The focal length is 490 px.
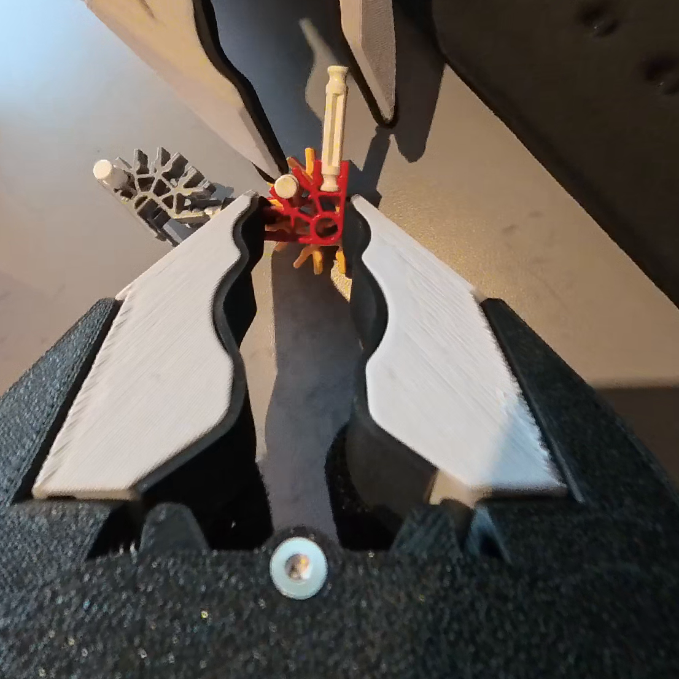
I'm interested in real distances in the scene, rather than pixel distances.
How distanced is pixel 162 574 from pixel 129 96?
18.7 centimetres

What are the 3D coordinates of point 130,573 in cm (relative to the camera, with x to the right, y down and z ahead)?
(-2.2, 2.3, 5.5)

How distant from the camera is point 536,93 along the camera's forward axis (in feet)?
0.405

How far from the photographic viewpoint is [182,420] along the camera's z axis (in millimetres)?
73

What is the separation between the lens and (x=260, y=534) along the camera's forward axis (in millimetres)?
154

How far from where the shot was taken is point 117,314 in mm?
89

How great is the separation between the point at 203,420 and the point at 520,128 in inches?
4.60

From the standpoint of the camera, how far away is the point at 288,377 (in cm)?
15.5

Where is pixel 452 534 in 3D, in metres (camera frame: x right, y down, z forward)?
(0.013, 0.021, 0.063)

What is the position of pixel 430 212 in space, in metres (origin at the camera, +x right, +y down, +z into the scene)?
(0.027, -0.039, 0.146)

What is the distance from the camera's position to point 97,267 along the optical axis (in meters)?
0.179

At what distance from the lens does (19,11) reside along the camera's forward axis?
8.00 inches

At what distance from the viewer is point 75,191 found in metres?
0.184

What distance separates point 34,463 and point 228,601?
34 mm

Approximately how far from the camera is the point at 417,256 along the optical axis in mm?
106
